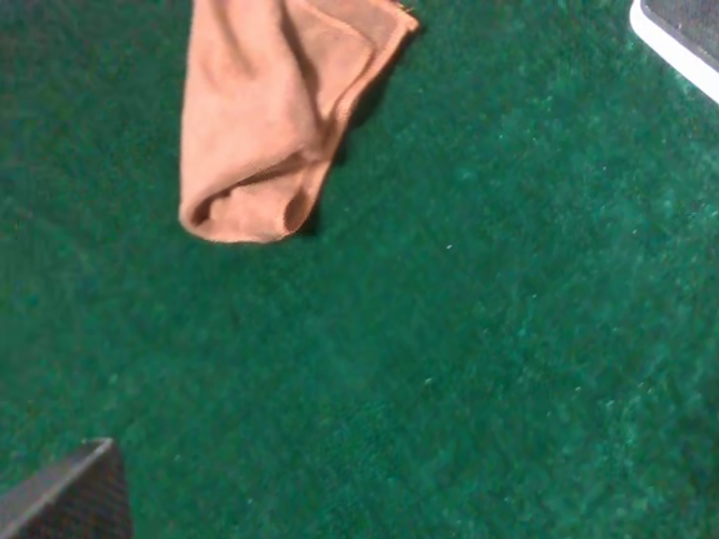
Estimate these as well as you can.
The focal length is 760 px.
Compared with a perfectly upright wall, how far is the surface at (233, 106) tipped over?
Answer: 79 degrees
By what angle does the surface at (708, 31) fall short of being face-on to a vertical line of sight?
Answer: 2 degrees
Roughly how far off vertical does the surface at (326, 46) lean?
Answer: 77 degrees
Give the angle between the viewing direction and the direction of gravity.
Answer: 16 degrees
